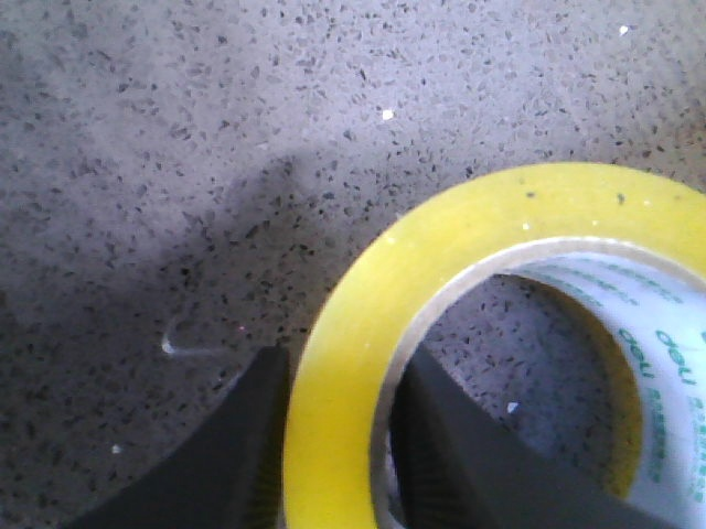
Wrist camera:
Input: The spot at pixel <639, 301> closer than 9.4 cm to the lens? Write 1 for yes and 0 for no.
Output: 0
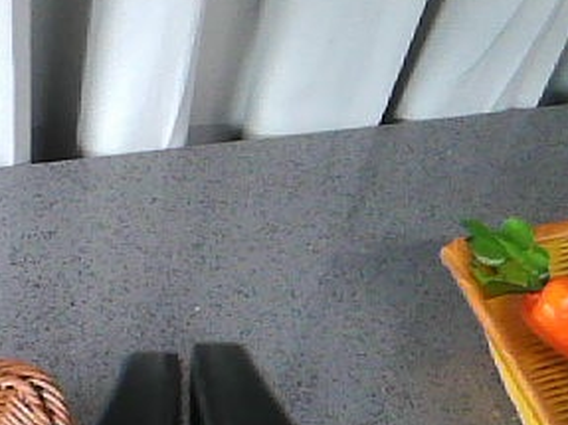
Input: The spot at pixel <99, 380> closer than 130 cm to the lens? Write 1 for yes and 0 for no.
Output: 1
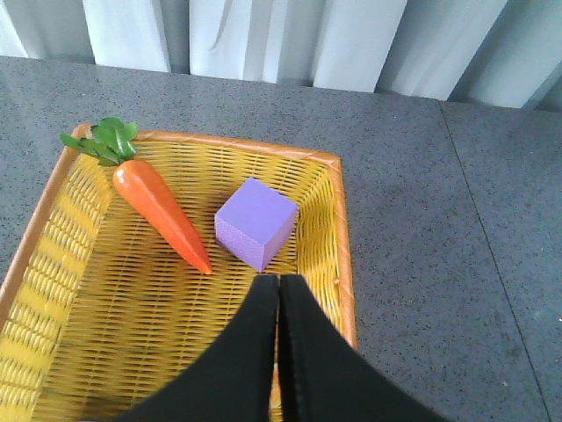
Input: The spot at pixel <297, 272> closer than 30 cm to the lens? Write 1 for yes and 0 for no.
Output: 0
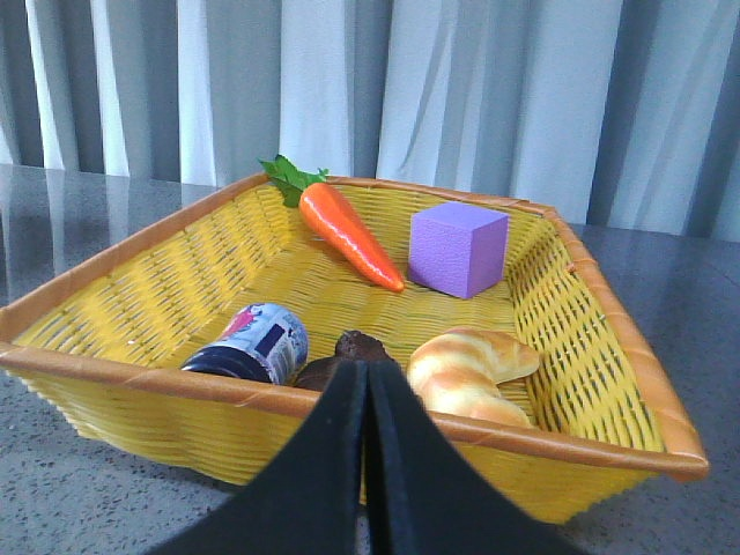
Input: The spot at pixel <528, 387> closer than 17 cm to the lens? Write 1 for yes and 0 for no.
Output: 0
